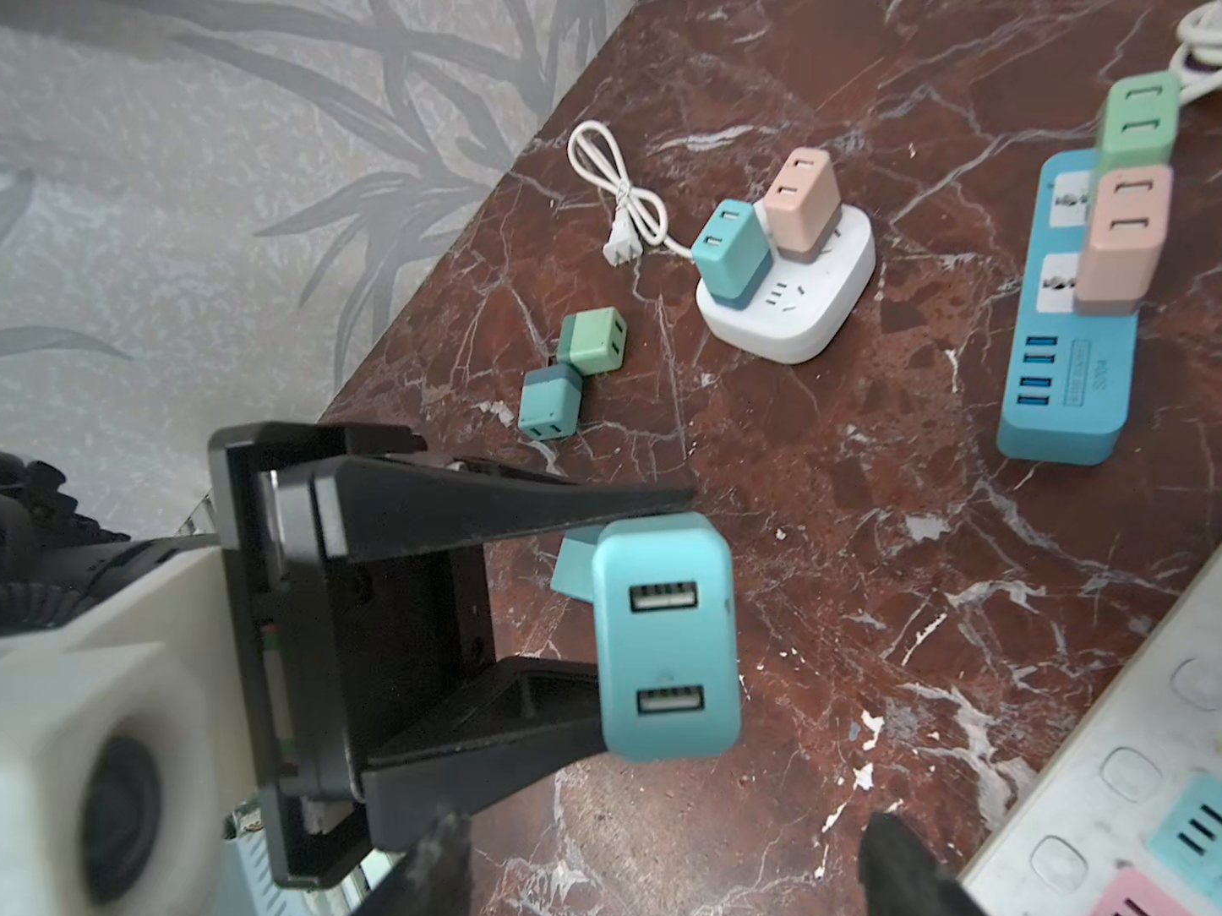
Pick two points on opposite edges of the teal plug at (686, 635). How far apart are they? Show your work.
Real size ≈ 2.5 cm
Edges: (597, 641), (735, 632)
Size in the image = √((735 - 597)² + (641 - 632)²) = 138 px
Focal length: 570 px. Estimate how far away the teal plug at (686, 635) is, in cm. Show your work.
Depth = focal length · real size / size in the image = 570 · 2.5 / 138 = 10.3 cm
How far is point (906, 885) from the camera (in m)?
0.076
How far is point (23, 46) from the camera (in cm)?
42.8
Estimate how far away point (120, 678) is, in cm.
7.2
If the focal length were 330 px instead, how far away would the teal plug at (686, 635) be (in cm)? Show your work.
Depth = focal length · real size / size in the image = 330 · 2.5 / 138 = 6.0 cm
